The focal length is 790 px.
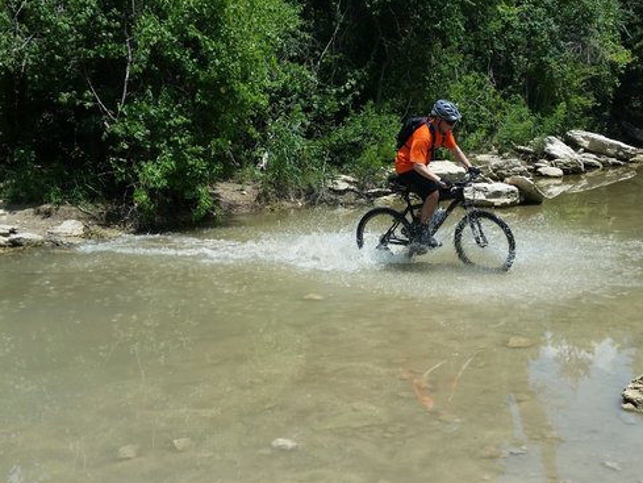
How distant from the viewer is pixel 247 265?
10160 millimetres

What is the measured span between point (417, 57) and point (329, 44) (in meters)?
2.37

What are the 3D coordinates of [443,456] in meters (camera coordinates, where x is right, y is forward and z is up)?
(0.73, 4.65, -1.28)

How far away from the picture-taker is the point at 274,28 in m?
13.7

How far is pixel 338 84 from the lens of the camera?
61.7 feet

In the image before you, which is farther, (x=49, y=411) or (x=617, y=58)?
(x=617, y=58)

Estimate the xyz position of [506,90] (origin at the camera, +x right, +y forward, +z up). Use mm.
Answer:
(5774, 24083, 4719)

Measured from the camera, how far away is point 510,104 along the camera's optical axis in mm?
23130

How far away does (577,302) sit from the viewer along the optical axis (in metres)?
7.84

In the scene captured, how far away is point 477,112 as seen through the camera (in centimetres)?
2124

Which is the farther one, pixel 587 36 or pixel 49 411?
pixel 587 36

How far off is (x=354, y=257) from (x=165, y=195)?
4183mm

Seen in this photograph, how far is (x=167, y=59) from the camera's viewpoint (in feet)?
41.7

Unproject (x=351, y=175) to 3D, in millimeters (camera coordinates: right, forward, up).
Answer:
(651, 16706, 1395)

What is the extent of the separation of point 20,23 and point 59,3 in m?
0.96

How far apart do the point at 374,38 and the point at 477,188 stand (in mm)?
6050

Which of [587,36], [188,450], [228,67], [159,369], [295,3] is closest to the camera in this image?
[188,450]

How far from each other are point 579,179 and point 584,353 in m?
14.4

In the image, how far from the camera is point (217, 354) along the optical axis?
6692mm

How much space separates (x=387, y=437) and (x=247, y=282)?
4.57 metres

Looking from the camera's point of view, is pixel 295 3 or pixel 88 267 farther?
pixel 295 3

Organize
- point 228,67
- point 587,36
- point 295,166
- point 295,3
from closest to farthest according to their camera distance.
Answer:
point 228,67 → point 295,166 → point 295,3 → point 587,36

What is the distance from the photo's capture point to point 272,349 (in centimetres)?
677
